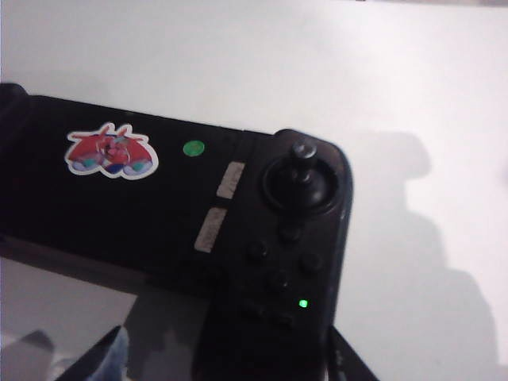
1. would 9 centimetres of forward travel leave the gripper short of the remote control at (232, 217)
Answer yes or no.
no
